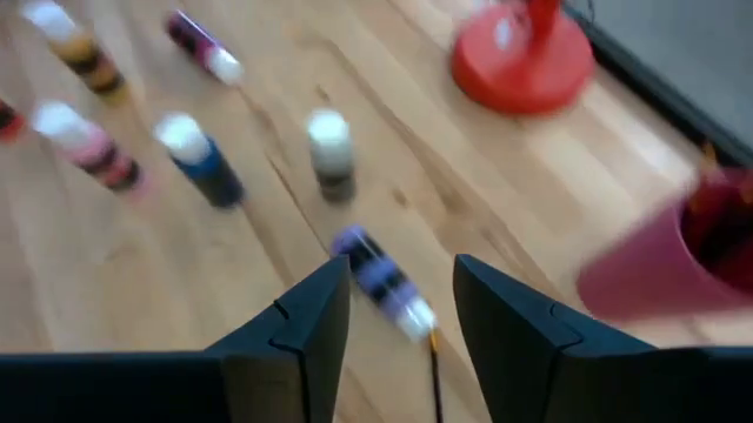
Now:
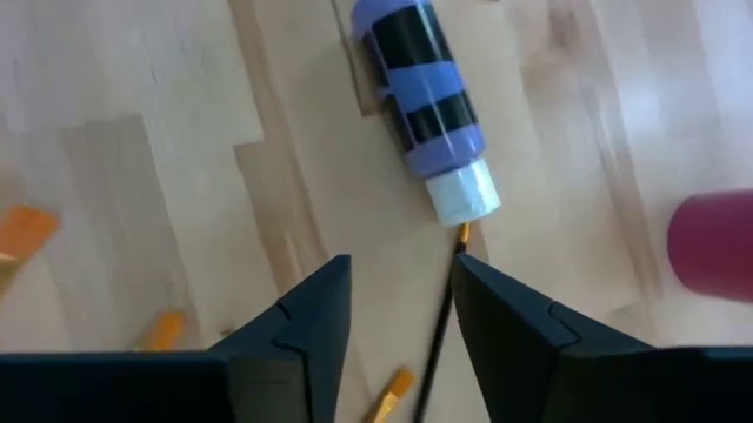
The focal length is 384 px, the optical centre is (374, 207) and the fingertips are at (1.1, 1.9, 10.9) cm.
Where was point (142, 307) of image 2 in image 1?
out of view
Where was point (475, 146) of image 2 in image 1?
[411, 294]
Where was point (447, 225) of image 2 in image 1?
[416, 341]
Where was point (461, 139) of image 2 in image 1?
[402, 293]
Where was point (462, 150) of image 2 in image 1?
[405, 299]
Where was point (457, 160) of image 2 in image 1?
[404, 305]
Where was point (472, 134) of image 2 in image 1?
[407, 288]
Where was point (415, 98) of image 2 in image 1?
[371, 281]
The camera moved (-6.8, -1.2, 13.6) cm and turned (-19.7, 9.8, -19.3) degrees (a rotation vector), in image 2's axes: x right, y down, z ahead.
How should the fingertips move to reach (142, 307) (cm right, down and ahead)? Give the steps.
In image 1: out of view, so can't triangulate
Depth by eye ≈ 14.6 cm
Right of the camera = (x − centre x) × depth / focal length = (142 − 374) × 14.6 / 384 = -8.8 cm
Down from the camera = (y − centre y) × depth / focal length = (307 − 207) × 14.6 / 384 = 3.8 cm
Offset = (right, down, depth) − fingertips = (-8.8, 3.8, 14.6) − (1.1, 1.9, 10.9) = (-9.9, 1.9, 3.7) cm
Would the fingertips close on that exact spot? no
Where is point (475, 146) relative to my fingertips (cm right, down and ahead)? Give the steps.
In image 1: (411, 294)
Lens distortion: small
Without the rotation = (411, 294) rotated by (19.7, -9.8, 19.3) degrees = (337, 159)
Shift in x = 337 − 475 = -138 px
Pixels from centre = 337 − 374 = -37 px
Depth = (focal length × move right − pixels from centre × move ahead) / shift = (384 × (-6.8) − (-37) × 13.6) / (-138) = (-2611.2 − (-503.2)) / (-138) = -2108 / (-138) = 15.3 cm
Right of the camera = (x − centre x) × depth / focal length = (475 − 374) × 15.3 / 384 = 4.0 cm
Down from the camera = (y − centre y) × depth / focal length = (146 − 207) × 15.3 / 384 = -2.4 cm
Offset = (right, down, depth) − fingertips = (4.0, -2.4, 15.3) − (1.1, 1.9, 10.9) = (2.9, -4.3, 4.4) cm
Would the fingertips close on that exact spot? no
